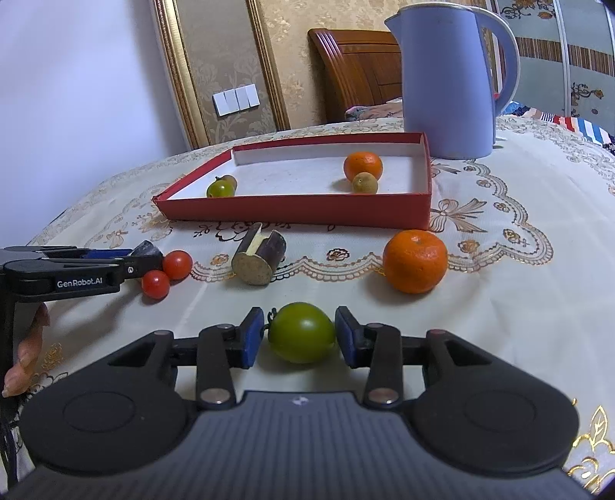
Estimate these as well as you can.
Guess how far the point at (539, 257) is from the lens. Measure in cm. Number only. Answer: 17
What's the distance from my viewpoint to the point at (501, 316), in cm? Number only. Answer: 14
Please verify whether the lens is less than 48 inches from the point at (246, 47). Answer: Yes
